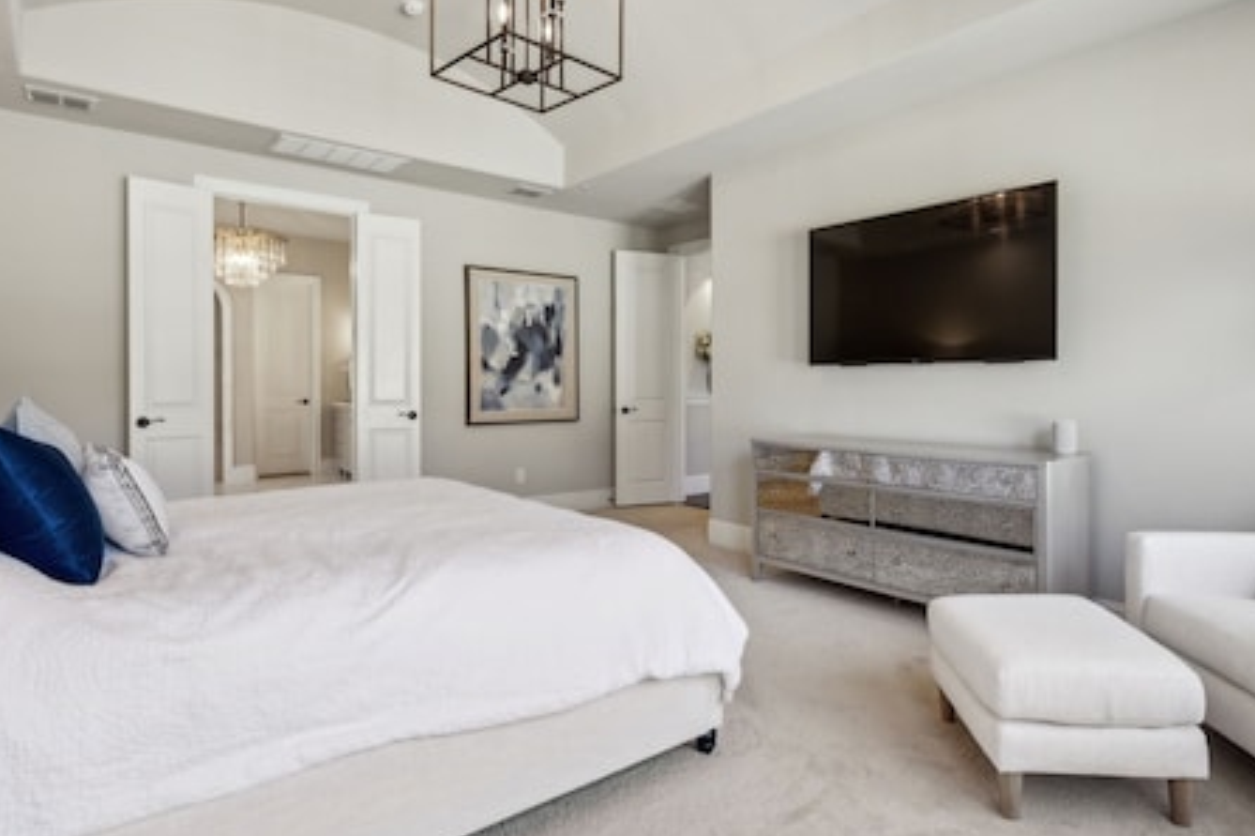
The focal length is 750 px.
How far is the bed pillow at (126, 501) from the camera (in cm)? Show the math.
Edges: (107, 448), (149, 557)
Physical span ≈ 28.9 cm
Span in the image = √((149 − 107)² + (557 − 448)²) = 117 px
Distance = focal length × physical span / span in the image = 750 × 28.9 / 117 = 185.3 cm
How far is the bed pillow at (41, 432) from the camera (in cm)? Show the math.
Edges: (10, 413), (86, 462)
Physical span ≈ 23.2 cm
Span in the image = √((86 − 10)² + (462 − 413)²) = 90 px
Distance = focal length × physical span / span in the image = 750 × 23.2 / 90 = 193.3 cm
